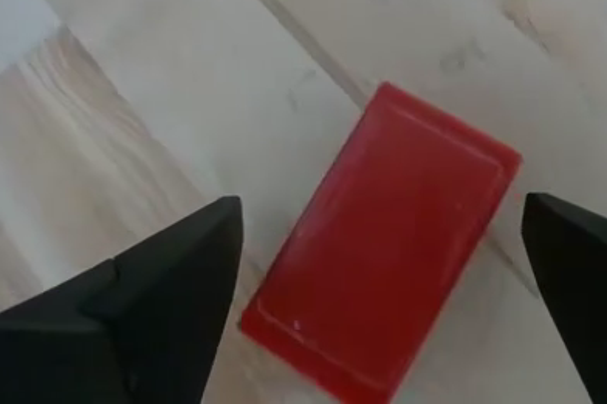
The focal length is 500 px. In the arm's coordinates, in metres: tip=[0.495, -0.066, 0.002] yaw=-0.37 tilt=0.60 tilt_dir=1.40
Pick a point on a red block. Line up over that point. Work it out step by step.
Red block: pixel (349, 297)
Where the gripper would land: (390, 218)
Offset right in the picture ~ -0.009 m
Offset up in the picture ~ -0.016 m
Picture right, in the arm's axes = (cos(yaw), sin(yaw)) = (cos(-0.37), sin(-0.37)) = (0.932, -0.362)
Picture up, in the arm's axes = (-sin(yaw), cos(yaw)) = (0.362, 0.932)
Move = offset right * picture right + offset up * picture up = -0.009 * (0.932, -0.362) + (-0.016) * (0.362, 0.932) = (-0.014, -0.012) m
Goal = tip + move = (0.495, -0.066) + (-0.014, -0.012) = (0.481, -0.078) m
Length of the move = sqrt((-0.014)**2 + (-0.012)**2) = 0.018 m
Already lined up (within 0.02 m)? 0.018 < 0.02, so yes
